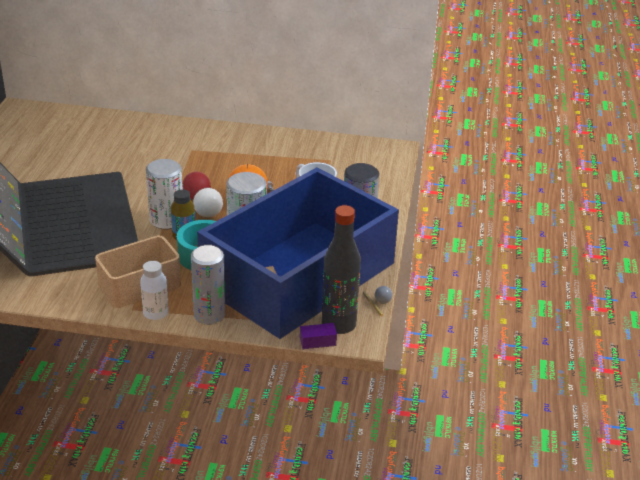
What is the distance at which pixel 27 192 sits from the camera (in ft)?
6.694

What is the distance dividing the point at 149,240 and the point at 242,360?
2.976ft

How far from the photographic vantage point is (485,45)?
4293 mm

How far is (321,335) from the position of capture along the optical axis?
1.700 metres

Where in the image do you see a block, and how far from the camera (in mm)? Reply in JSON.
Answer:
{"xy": [318, 336], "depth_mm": 1699}

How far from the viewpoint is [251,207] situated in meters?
1.830

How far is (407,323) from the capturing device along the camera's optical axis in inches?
111.24

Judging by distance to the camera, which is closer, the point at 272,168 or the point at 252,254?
the point at 252,254

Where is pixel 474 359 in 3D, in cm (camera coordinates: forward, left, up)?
(271.5, -40.6, -31.4)

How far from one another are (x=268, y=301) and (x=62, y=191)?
58.2cm

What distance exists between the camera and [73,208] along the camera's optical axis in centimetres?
200.0

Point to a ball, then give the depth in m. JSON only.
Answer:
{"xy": [208, 202], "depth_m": 1.973}

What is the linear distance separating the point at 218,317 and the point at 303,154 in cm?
58.3

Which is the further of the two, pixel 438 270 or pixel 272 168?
pixel 438 270

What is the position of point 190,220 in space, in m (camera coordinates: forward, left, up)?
(1.923, 0.241, 0.036)

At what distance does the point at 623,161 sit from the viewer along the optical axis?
356.4 centimetres

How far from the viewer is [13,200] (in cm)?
197.3

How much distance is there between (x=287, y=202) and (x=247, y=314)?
0.821 ft

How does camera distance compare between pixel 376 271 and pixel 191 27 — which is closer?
pixel 376 271
